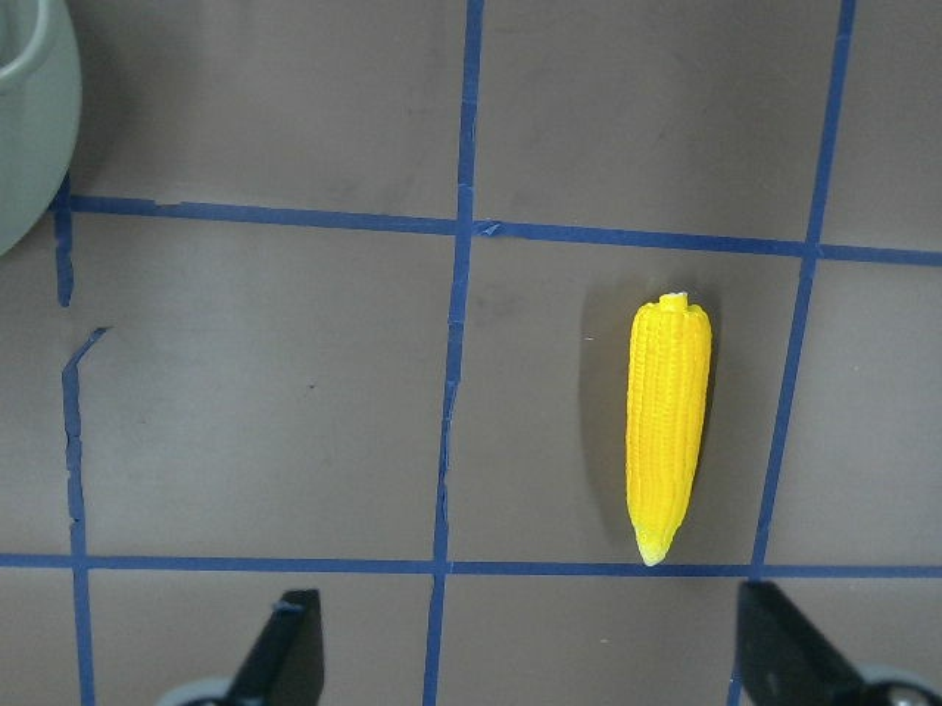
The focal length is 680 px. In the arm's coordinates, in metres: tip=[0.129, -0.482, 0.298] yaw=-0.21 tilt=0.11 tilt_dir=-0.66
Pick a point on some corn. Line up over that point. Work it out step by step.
Corn: pixel (668, 359)
Going straight down, the gripper lands at: (450, 374)
Error right in the picture: about 0.135 m
Error up in the picture: about 0.011 m
Picture right, in the arm's axes = (cos(yaw), sin(yaw)) = (cos(-0.21), sin(-0.21)) = (0.978, -0.208)
Picture up, in the arm's axes = (-sin(yaw), cos(yaw)) = (0.208, 0.978)
Move = error right * picture right + error up * picture up = 0.135 * (0.978, -0.208) + 0.011 * (0.208, 0.978) = (0.134, -0.017) m
New position = tip + move = (0.129, -0.482) + (0.134, -0.017) = (0.263, -0.499) m
Distance to move = sqrt(0.134^2 + (-0.017)^2) = 0.135 m
Lined up to begin with (within 0.02 m)? 0.135 >= 0.02, so no
